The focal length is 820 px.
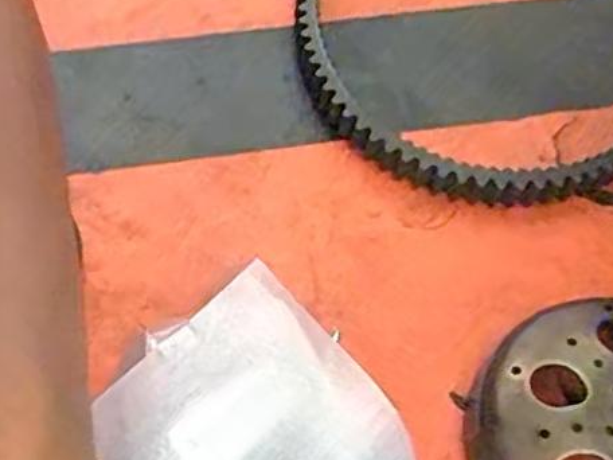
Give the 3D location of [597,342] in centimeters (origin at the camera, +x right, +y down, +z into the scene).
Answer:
(15.3, 6.1, 45.3)

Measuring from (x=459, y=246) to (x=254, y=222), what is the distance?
0.128 meters

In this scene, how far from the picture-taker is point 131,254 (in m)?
0.488

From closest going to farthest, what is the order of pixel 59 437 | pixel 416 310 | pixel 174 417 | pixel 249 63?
pixel 59 437 → pixel 174 417 → pixel 416 310 → pixel 249 63

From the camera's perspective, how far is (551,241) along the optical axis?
0.537 meters

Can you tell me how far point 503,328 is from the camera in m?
0.495

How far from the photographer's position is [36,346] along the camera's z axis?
0.286m

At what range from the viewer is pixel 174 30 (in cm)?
60.7

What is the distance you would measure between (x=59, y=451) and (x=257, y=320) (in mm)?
134

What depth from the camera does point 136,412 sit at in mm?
396

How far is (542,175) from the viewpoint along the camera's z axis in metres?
0.529

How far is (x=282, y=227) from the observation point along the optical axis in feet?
1.704

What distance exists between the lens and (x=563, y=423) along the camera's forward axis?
42.4 cm

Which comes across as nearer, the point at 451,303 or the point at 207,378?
the point at 207,378

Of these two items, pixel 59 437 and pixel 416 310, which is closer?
pixel 59 437

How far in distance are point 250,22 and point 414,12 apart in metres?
0.122

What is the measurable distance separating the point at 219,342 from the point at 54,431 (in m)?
0.119

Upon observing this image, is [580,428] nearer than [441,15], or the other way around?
[580,428]

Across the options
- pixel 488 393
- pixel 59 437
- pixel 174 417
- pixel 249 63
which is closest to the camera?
pixel 59 437

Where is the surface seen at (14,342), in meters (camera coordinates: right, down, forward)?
(-0.104, 0.040, 0.282)

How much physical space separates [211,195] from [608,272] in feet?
0.820

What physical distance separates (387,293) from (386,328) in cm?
2.2

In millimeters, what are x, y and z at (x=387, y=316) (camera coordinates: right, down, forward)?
(47, 52, 497)
